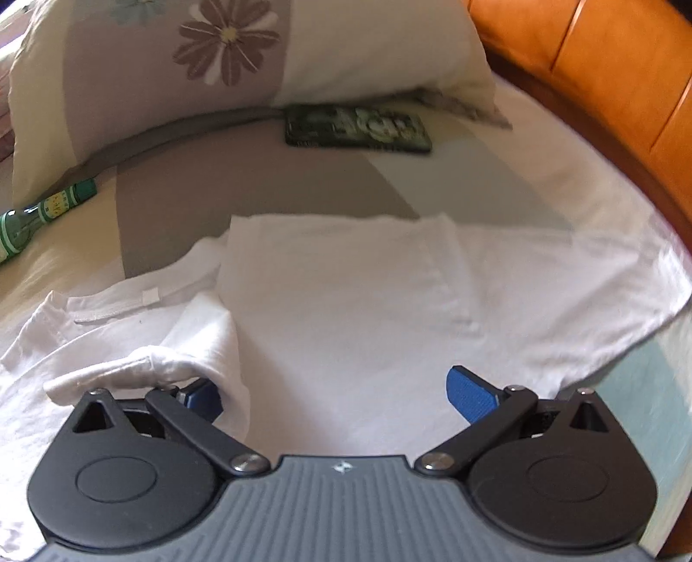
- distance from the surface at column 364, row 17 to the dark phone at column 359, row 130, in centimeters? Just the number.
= 14.3
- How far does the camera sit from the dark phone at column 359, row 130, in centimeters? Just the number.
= 32.0
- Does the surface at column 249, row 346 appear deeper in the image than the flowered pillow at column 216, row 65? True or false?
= False
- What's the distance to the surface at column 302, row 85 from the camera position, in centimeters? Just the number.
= 30.0
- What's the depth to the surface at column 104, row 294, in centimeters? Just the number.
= 20.1
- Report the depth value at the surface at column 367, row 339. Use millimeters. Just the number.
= 204
